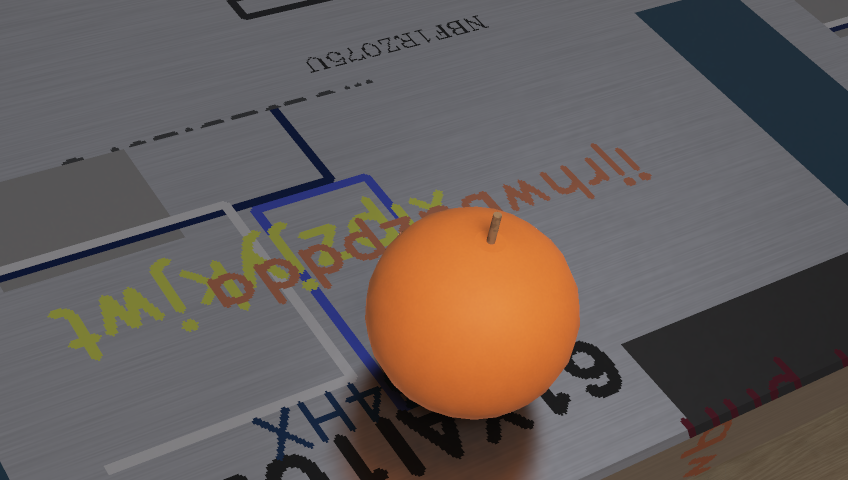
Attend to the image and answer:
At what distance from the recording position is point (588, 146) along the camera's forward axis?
545 millimetres

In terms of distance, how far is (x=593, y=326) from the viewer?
478mm

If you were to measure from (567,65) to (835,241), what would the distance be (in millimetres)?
125

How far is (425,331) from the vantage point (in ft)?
1.331

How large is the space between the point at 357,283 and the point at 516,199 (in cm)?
7.3

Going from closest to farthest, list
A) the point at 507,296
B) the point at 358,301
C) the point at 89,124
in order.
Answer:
the point at 507,296
the point at 358,301
the point at 89,124

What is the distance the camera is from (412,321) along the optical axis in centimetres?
40.8

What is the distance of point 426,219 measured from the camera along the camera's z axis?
427 mm

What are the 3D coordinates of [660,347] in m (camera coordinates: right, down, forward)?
(0.076, 0.034, 0.476)

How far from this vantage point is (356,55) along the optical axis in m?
0.563

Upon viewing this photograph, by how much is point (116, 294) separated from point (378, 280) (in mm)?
89

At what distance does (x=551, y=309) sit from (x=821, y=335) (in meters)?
0.126

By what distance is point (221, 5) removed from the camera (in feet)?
1.878

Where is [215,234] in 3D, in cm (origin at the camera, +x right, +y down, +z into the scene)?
(-6.8, -0.2, 48.1)

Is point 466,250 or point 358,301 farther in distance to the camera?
point 358,301

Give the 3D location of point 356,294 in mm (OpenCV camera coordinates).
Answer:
(-21, 17, 472)

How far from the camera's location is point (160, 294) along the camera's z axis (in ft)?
1.504

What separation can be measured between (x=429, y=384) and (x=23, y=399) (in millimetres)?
116

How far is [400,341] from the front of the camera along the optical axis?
0.411 m

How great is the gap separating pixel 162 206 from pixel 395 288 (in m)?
0.110

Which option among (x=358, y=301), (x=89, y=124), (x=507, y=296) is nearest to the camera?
(x=507, y=296)

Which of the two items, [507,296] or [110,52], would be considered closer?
[507,296]

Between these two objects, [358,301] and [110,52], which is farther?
[110,52]
